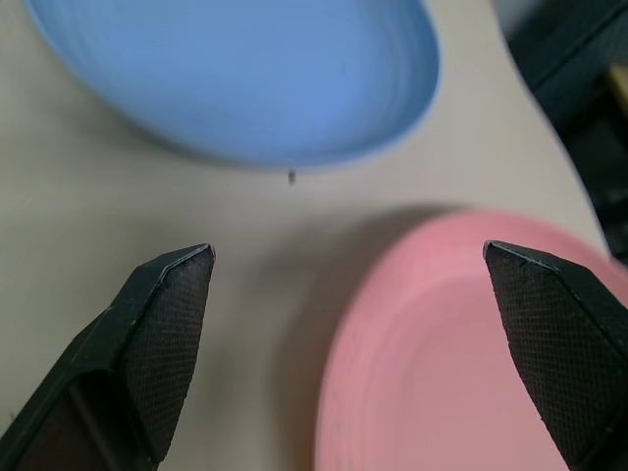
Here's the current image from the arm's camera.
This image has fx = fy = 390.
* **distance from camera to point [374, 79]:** 22.0 centimetres
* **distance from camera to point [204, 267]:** 9.5 centimetres
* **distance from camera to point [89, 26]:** 15.9 centimetres
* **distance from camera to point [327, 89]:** 20.5 centimetres
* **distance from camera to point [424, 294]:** 17.3 centimetres
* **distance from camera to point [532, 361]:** 8.1 centimetres
